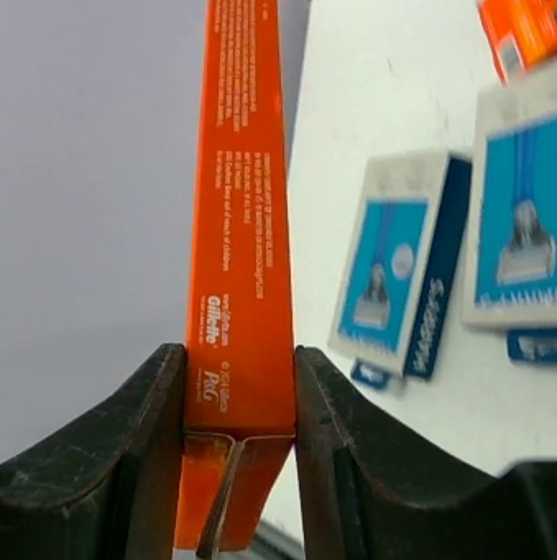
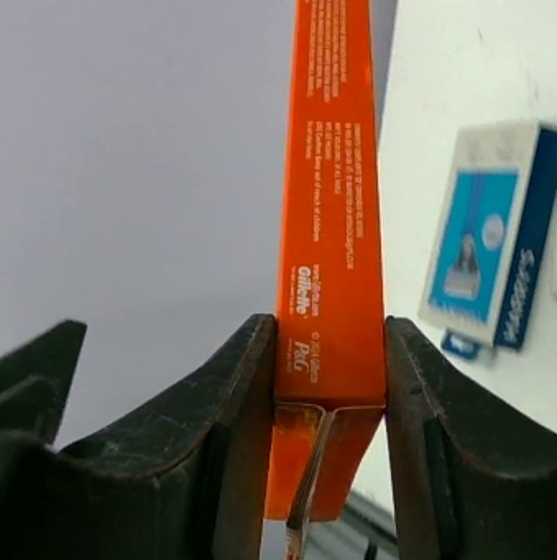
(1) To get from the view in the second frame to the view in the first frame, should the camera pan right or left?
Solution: right
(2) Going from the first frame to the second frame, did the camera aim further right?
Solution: no
